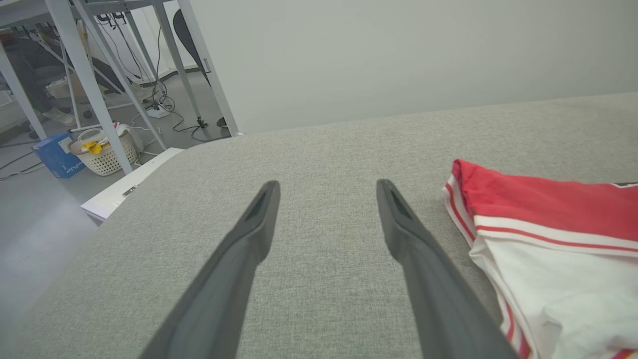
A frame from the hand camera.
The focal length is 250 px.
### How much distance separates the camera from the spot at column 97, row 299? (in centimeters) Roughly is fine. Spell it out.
Twenty centimetres.

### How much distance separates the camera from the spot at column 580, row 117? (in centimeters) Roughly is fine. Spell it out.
Thirty centimetres.

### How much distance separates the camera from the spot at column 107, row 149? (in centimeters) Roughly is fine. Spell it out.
One hundred centimetres.

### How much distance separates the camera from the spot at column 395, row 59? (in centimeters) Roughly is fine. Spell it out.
Fifty-three centimetres.

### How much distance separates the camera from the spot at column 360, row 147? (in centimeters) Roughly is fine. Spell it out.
Thirty-one centimetres.

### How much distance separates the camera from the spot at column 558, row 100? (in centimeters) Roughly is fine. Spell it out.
Thirty-six centimetres.

